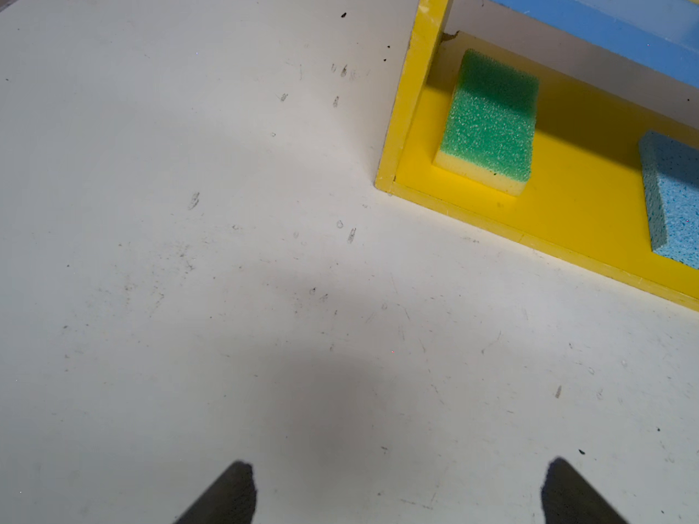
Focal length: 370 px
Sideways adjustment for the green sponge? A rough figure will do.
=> 0.07 m right
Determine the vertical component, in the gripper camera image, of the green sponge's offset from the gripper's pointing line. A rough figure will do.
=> 0.05 m up
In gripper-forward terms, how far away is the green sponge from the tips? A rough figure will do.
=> roughly 0.23 m
